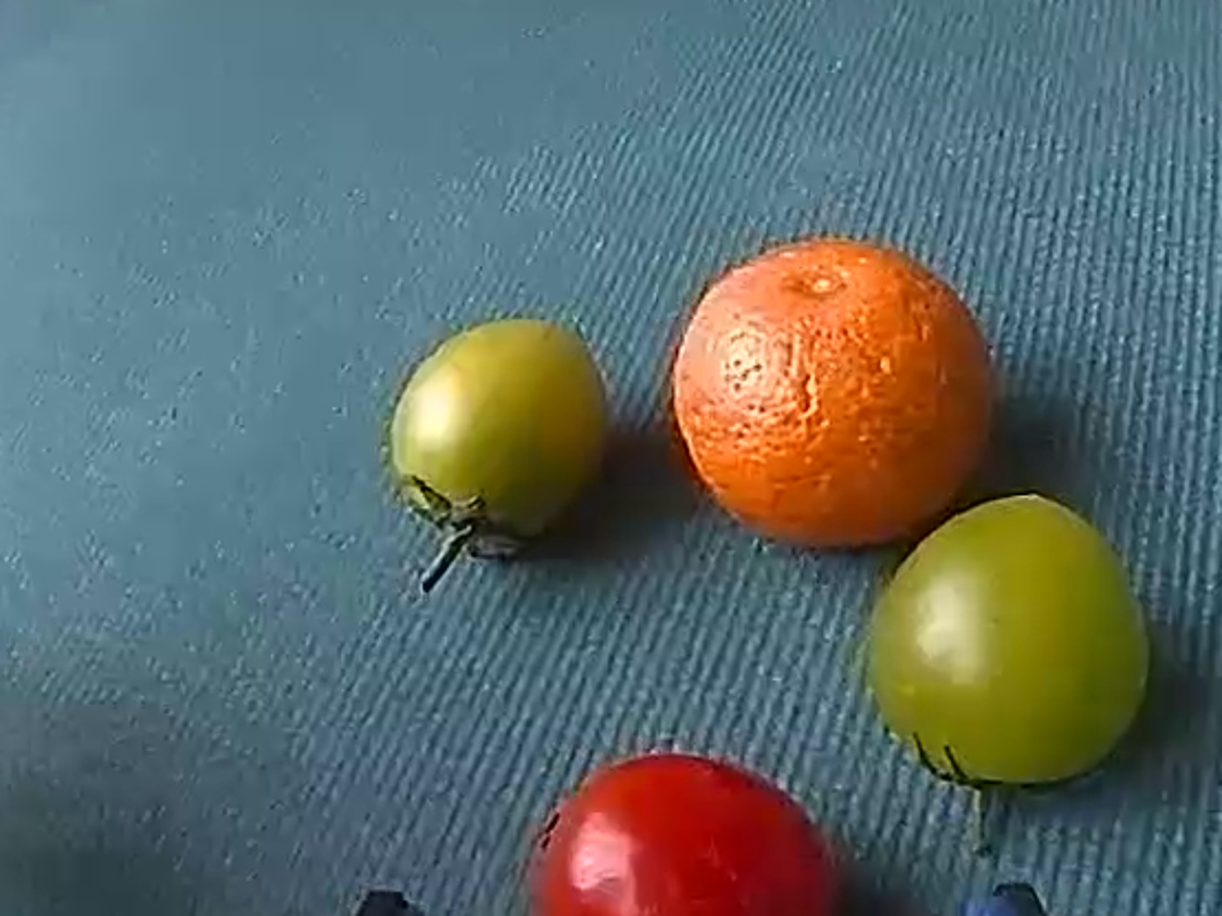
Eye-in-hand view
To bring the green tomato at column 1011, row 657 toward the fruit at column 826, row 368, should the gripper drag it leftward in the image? yes
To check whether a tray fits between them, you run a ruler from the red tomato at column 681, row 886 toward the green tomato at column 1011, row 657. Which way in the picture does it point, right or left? right
